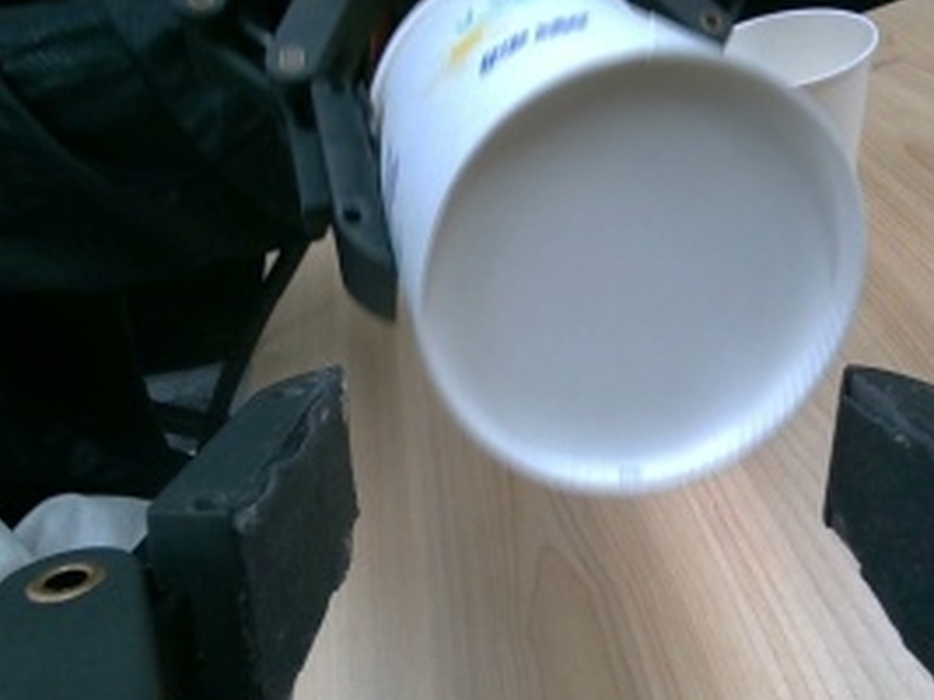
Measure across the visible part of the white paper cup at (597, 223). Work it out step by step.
Physical size ≈ 5.2 cm
Edges: (477, 438), (699, 41)
Size in the image = sqrt((699 - 477)^2 + (438 - 41)^2) = 455 px
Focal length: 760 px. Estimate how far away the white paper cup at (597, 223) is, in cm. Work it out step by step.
Depth = focal length * physical size / size in the image = 760 * 5.2 / 455 = 8.7 cm
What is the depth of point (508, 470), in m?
0.291
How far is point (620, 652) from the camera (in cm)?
22.6
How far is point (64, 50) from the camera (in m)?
0.245
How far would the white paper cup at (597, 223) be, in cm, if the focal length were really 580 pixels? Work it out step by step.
Depth = focal length * physical size / size in the image = 580 * 5.2 / 455 = 6.6 cm
